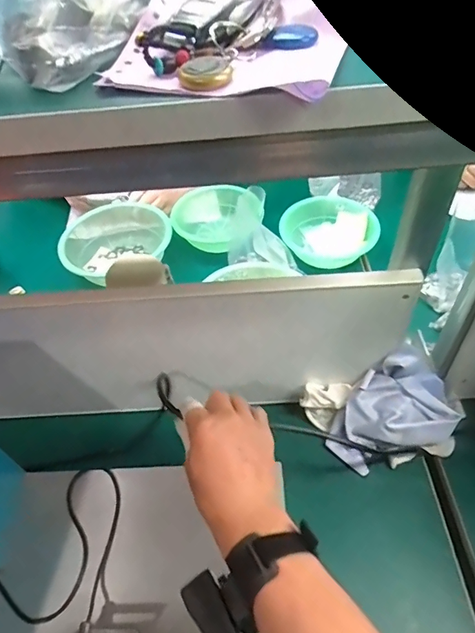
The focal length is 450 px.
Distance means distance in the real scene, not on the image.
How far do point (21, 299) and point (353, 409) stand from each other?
38.9cm

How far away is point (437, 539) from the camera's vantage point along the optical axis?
49.1 centimetres

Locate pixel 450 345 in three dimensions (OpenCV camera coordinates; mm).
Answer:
(255, 34, 537)

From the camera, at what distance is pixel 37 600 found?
451 millimetres

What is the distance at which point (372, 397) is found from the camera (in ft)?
1.78

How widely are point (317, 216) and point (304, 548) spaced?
2.023 ft

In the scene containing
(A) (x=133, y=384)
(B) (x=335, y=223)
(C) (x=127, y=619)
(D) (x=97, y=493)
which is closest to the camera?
(C) (x=127, y=619)

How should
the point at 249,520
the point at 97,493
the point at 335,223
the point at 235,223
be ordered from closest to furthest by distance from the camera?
1. the point at 249,520
2. the point at 97,493
3. the point at 235,223
4. the point at 335,223

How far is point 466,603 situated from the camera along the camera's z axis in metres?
0.45

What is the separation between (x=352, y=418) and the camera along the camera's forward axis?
0.54 m

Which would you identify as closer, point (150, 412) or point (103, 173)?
point (103, 173)

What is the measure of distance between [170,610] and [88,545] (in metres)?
0.11

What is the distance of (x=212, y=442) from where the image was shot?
1.259 ft

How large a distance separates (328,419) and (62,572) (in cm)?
34.7

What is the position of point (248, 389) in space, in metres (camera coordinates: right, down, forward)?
(0.015, 0.094, 0.583)

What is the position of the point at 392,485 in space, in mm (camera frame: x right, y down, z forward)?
(183, 200, 532)

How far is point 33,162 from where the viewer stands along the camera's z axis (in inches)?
9.12

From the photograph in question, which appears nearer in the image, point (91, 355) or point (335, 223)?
point (91, 355)

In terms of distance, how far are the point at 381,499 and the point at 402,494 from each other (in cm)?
2.5

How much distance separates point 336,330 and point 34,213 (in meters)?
0.65

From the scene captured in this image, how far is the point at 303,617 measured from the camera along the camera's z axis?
0.912 feet

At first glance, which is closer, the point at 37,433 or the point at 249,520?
the point at 249,520

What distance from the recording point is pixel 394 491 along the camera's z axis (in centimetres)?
52.8
